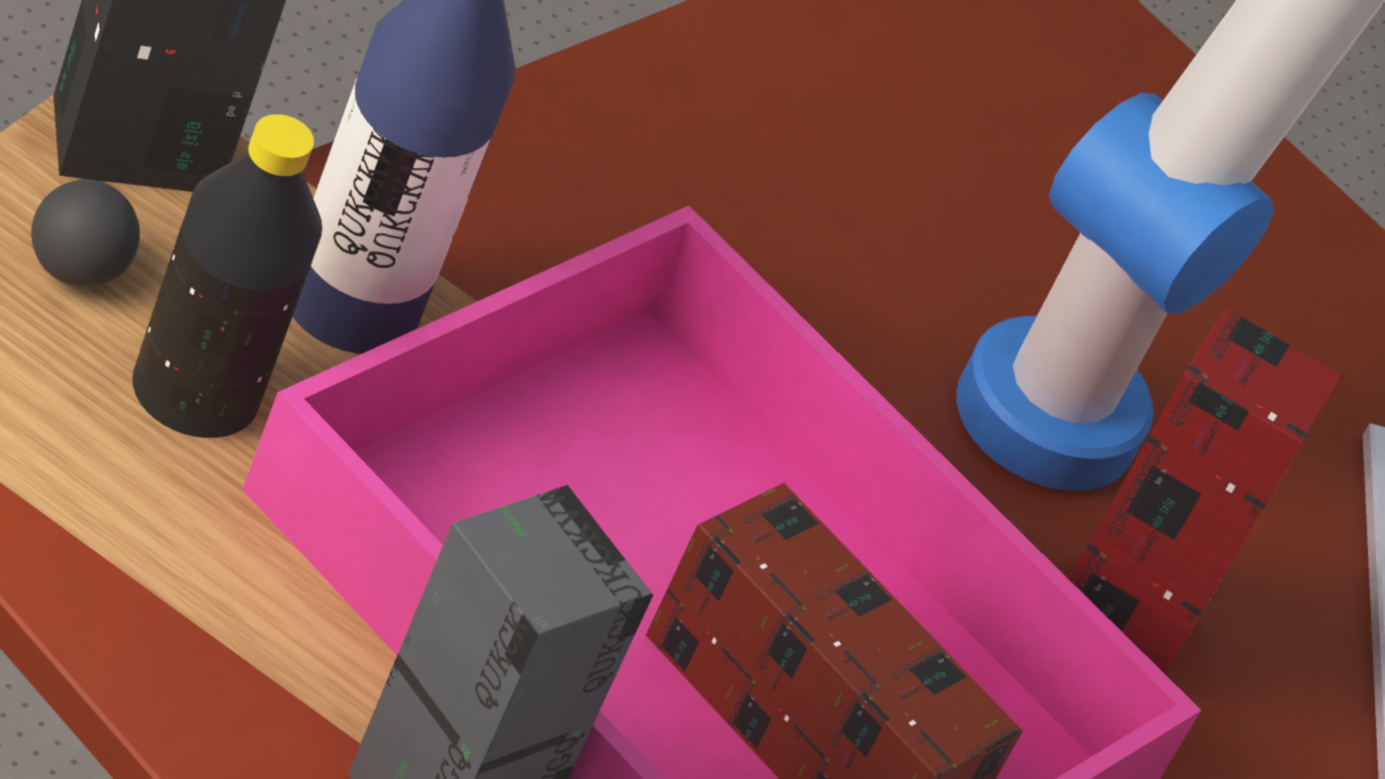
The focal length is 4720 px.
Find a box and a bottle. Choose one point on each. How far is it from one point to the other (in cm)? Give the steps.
Box: at (507, 649), depth ~ 217.7 cm
Bottle: at (231, 287), depth ~ 236.2 cm
Offset in the image plane ~ 22.5 cm
Depth offset = 236.2 - 217.7 = 18.5 cm
Straight-line distance = sqrt(offset in the image plane**2 + depth offset**2) = sqrt(22.5**2 + 18.5**2) = 29.1 cm
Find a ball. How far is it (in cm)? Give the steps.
Position in the image: (85, 233)
Edges: (80, 179), (90, 287)
Apparent size = sqrt((90 - 80)**2 + (287 - 179)**2) = 108 px
True size ~ 5.6 cm
Depth = focal length * true size / apparent size = 4720 * 5.6 / 108 = 244.7 cm
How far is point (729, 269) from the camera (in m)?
2.545
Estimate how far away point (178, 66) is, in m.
2.490
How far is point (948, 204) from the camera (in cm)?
275.1
